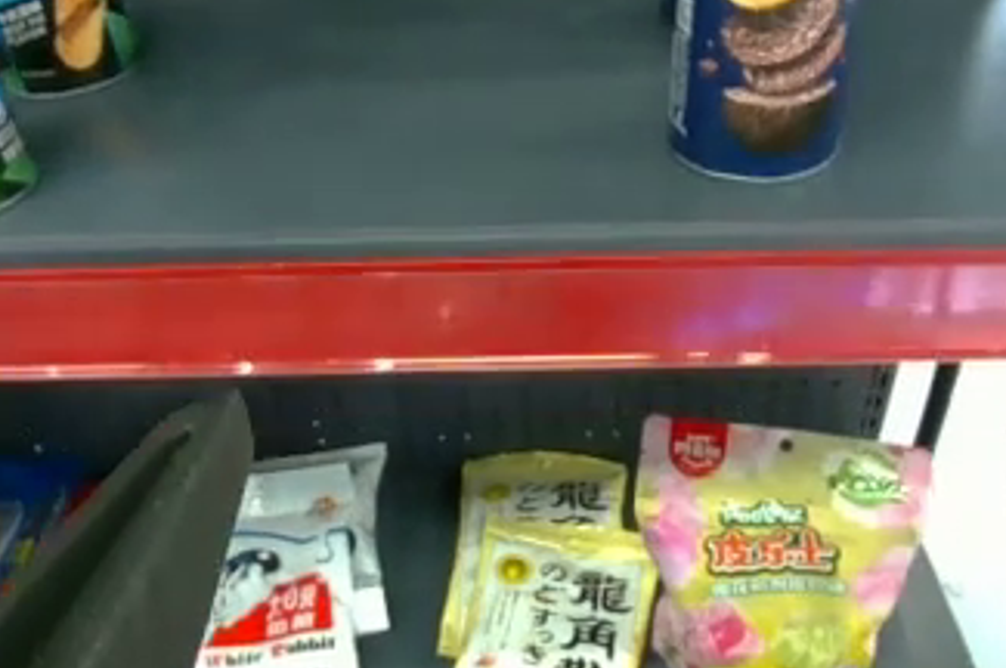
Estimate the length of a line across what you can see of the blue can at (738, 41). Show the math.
True size ≈ 6.1 cm
Edges: (674, 41), (847, 43)
Apparent size = √((847 - 674)² + (43 - 41)²) = 173 px
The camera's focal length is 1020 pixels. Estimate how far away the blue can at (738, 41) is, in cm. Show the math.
Distance from the camera = focal length × true size / apparent size = 1020 × 6.1 / 173 = 36.0 cm
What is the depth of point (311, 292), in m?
0.367
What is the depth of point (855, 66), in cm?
45.9
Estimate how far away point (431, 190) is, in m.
0.389
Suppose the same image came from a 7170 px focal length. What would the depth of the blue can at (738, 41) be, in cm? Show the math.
Distance from the camera = focal length × true size / apparent size = 7170 × 6.1 / 173 = 252.8 cm
